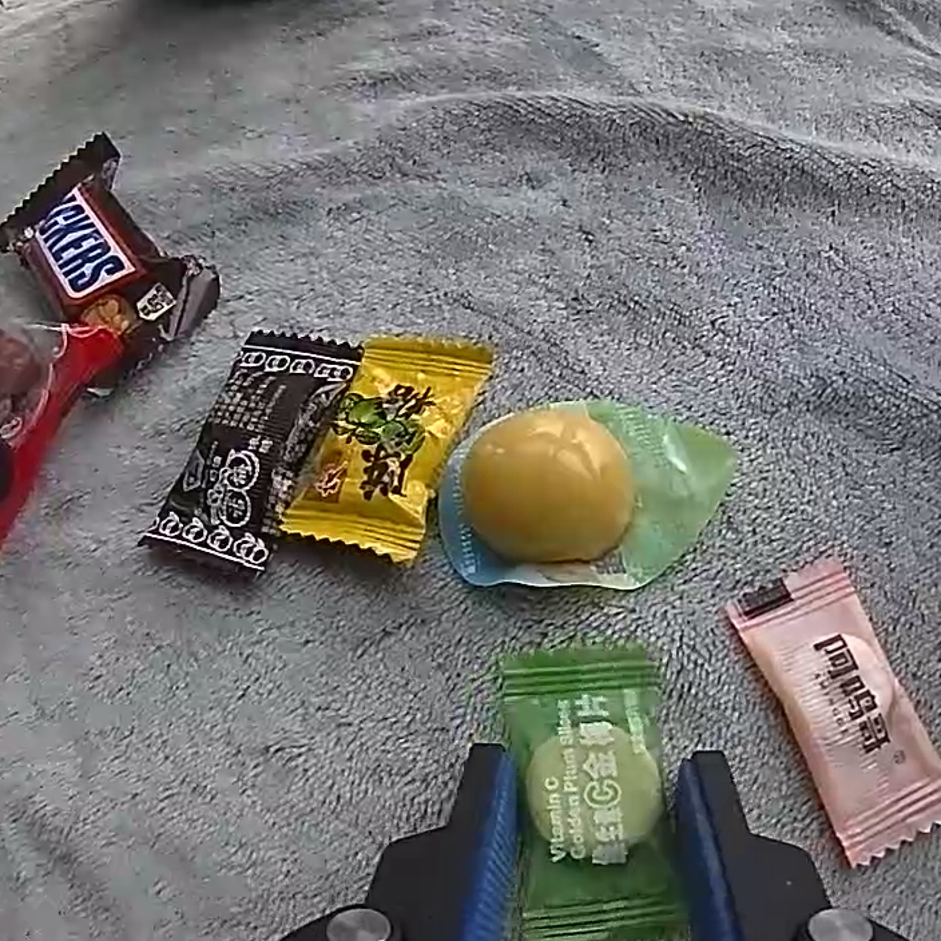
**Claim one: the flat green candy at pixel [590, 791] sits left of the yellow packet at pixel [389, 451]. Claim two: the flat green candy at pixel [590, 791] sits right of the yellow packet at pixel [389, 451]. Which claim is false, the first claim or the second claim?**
the first claim

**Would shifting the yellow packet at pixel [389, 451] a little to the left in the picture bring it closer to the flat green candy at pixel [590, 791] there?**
no

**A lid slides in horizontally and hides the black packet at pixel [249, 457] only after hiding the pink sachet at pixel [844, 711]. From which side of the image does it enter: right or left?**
right

